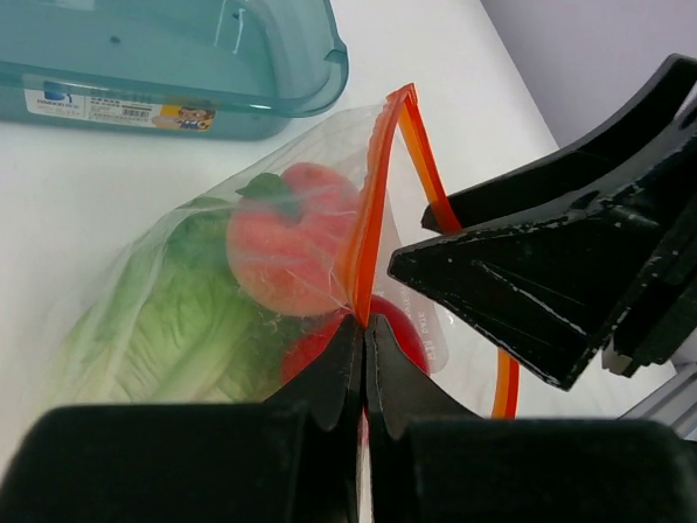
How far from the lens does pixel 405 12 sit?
24.88 inches

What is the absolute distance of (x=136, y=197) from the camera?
362 millimetres

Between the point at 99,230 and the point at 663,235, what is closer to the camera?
the point at 663,235

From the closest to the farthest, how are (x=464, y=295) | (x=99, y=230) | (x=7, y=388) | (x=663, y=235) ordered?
(x=663, y=235), (x=464, y=295), (x=7, y=388), (x=99, y=230)

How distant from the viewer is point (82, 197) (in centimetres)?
34.4

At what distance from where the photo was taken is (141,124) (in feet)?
1.18

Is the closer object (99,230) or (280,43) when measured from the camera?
(99,230)

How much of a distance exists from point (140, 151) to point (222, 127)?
0.226ft

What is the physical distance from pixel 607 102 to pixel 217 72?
0.54 m

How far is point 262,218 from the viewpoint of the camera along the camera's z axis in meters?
0.21

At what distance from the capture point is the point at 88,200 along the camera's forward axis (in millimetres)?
346

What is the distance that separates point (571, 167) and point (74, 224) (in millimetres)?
328

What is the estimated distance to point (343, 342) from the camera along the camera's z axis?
0.382 feet

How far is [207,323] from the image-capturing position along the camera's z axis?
22.8 centimetres

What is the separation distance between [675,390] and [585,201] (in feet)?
1.95

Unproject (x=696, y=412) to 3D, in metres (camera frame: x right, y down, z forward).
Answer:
(0.457, 0.199, 0.576)

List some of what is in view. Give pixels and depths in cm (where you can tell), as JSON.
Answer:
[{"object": "zip-top bag", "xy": [158, 314]}, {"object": "orange zip strip", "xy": [374, 209], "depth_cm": 15.3}]

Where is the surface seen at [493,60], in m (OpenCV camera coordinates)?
(0.220, -0.305, 0.685)
